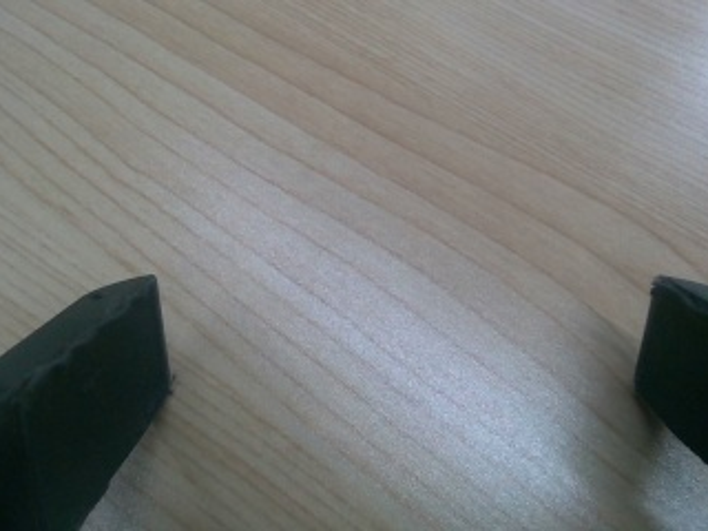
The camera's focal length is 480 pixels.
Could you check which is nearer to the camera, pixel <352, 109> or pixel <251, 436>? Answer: pixel <251, 436>
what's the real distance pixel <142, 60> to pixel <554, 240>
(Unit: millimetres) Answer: 122
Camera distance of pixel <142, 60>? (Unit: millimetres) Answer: 137
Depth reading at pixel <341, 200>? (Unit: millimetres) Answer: 116
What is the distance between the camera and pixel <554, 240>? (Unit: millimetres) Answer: 111
